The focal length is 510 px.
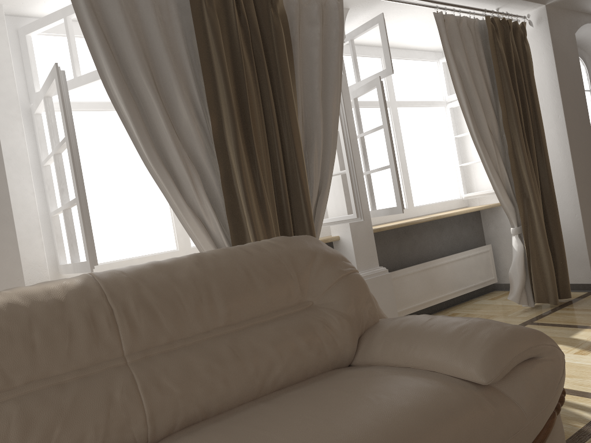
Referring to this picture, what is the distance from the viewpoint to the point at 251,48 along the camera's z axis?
2556mm

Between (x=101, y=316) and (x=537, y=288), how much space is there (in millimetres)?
3329

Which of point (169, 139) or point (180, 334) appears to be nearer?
point (180, 334)

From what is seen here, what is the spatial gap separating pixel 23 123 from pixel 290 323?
201cm

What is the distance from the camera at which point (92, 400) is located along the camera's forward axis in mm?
1231

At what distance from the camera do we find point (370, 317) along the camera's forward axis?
5.86ft

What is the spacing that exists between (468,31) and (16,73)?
2.97 meters

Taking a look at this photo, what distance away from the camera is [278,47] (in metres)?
2.60

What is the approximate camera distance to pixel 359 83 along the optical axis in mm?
3680

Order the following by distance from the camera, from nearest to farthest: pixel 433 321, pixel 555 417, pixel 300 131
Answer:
pixel 555 417 < pixel 433 321 < pixel 300 131

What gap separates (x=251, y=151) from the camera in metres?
2.45

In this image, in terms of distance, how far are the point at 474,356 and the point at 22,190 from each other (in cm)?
230

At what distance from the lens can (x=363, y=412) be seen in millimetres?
1200

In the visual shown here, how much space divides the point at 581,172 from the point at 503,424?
3492 mm

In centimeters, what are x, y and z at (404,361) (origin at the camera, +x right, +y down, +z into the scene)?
(33, 42, 153)

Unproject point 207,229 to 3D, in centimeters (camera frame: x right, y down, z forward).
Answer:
(-41, 4, 241)

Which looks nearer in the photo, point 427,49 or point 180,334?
point 180,334

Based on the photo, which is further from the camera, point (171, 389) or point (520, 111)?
point (520, 111)

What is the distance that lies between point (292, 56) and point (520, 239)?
229cm

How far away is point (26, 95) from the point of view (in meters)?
2.75

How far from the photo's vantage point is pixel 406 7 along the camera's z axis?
11.9 feet

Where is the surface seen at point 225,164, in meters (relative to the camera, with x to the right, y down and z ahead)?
(-0.33, -0.27, 2.39)

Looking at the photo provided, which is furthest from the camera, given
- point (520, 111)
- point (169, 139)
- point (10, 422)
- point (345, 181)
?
point (520, 111)
